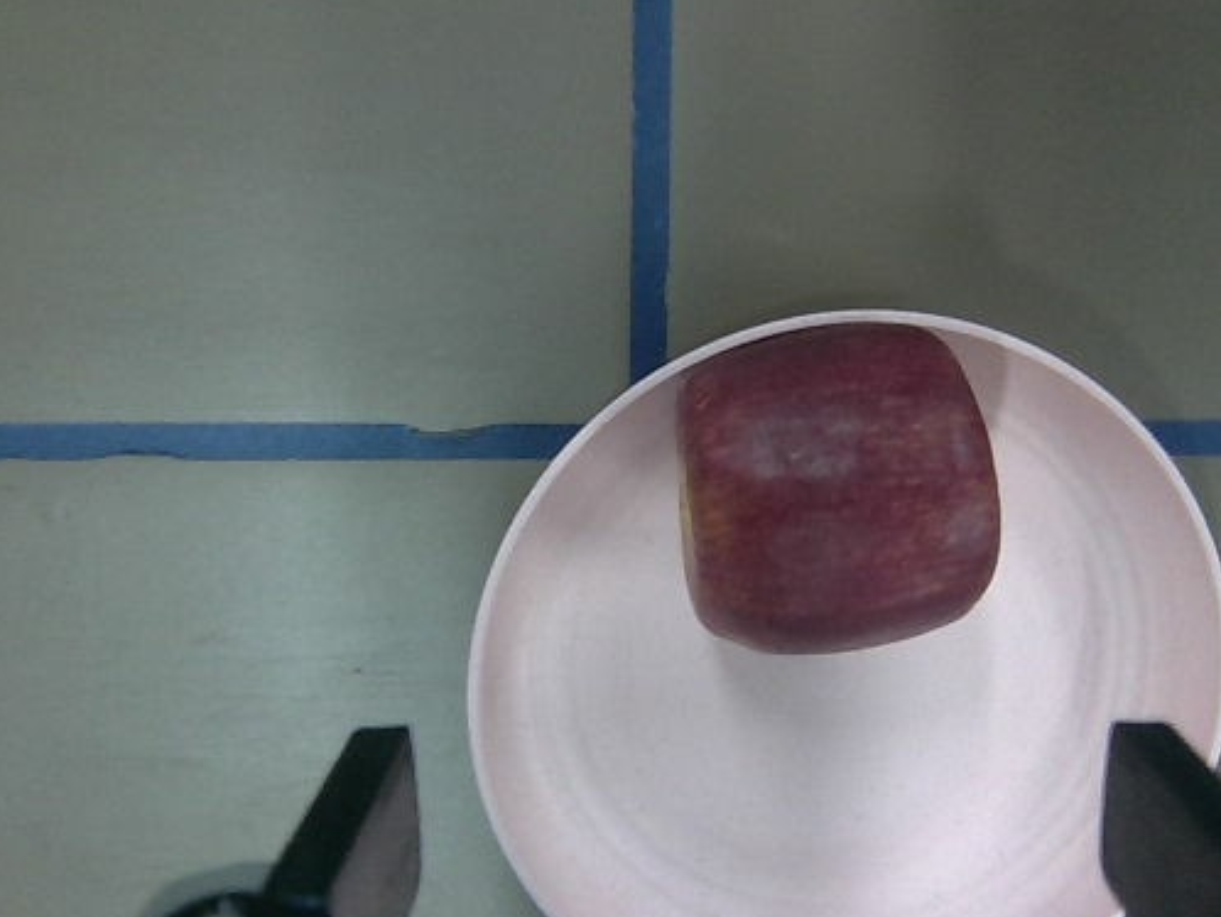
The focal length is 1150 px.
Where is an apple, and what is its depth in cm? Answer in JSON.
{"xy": [842, 521], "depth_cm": 22.7}
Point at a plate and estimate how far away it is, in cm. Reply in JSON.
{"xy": [793, 844], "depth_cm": 32.5}
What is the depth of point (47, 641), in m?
0.310
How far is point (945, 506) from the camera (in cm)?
22.8
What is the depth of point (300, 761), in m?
0.319
